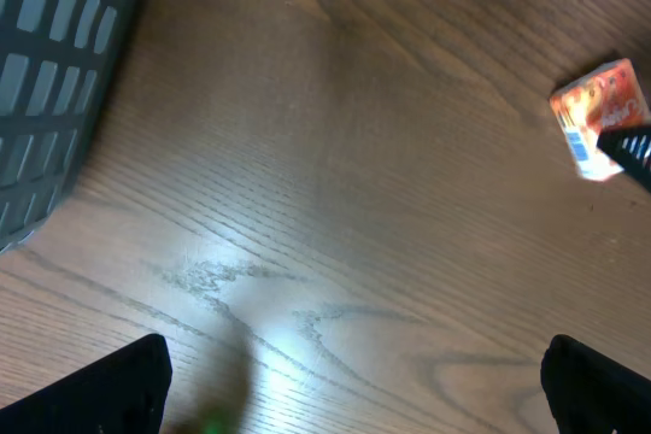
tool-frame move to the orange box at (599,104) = right: 17 cm; up: 2 cm; forward: 21 cm
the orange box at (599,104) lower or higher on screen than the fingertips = higher
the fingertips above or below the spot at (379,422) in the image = above
